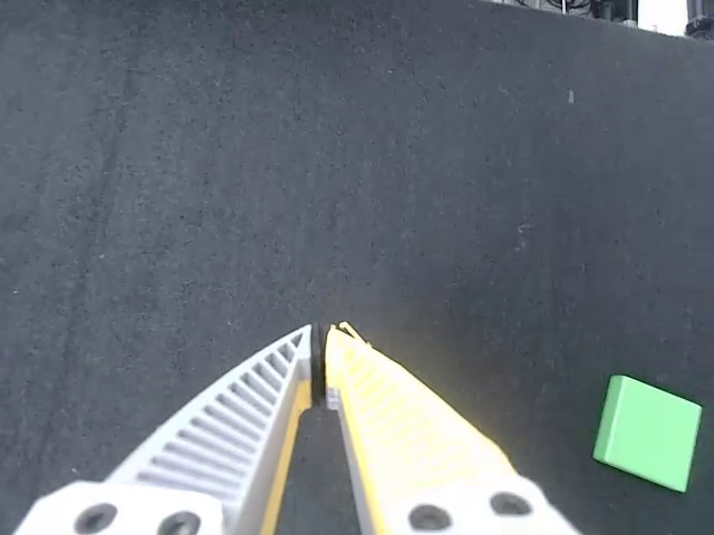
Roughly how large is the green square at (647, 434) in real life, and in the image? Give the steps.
Real size ≈ 3.4 cm
Opposite edges: (633, 474), (664, 390)
Size in the image = √((664 - 633)² + (474 - 390)²) = 90 px
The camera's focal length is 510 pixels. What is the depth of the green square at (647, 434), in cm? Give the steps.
Distance = focal length · real size / size in the image = 510 · 3.4 / 90 = 19.3 cm
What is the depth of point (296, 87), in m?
0.21
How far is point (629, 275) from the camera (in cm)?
20.7
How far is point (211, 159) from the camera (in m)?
0.20
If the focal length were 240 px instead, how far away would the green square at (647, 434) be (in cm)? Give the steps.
Distance = focal length · real size / size in the image = 240 · 3.4 / 90 = 9.1 cm
